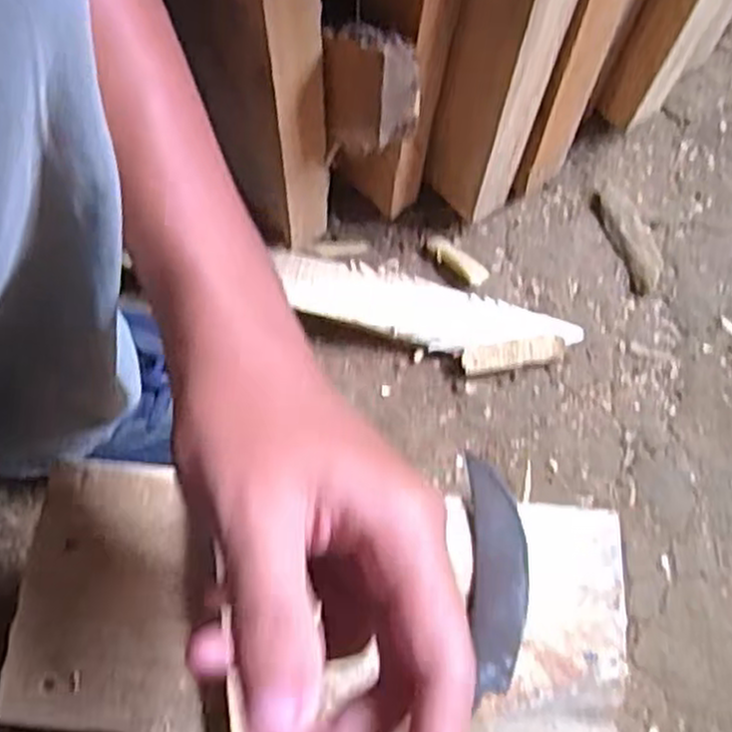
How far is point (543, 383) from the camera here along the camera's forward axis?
20.44 inches

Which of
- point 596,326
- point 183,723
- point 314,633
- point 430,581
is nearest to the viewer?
point 314,633

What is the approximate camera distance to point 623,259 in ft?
1.766

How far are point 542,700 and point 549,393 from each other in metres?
0.216

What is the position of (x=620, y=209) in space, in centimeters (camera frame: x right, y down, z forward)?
(17.7, -10.8, 54.4)

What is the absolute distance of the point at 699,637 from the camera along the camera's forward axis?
0.469 metres

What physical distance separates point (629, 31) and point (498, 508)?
0.309 m

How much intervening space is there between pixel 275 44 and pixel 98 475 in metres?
0.216

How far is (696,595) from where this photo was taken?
47.4cm

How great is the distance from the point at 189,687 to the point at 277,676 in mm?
191

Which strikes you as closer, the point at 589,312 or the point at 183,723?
the point at 183,723

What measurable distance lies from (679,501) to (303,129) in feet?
1.052

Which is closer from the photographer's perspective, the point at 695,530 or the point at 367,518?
the point at 367,518

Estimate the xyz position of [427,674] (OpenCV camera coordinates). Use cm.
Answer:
(1.6, 8.2, 21.1)

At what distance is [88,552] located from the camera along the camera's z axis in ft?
1.204

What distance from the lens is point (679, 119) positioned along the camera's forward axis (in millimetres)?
564

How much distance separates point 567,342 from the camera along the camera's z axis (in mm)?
515

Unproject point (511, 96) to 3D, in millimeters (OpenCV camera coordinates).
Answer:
(79, -147, 428)

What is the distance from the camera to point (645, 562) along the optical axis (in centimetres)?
48.3

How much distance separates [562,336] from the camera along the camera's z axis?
513mm

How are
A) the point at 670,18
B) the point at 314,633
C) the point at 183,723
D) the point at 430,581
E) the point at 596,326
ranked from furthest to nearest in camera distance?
the point at 596,326, the point at 670,18, the point at 183,723, the point at 430,581, the point at 314,633

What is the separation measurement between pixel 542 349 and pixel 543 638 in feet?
0.674
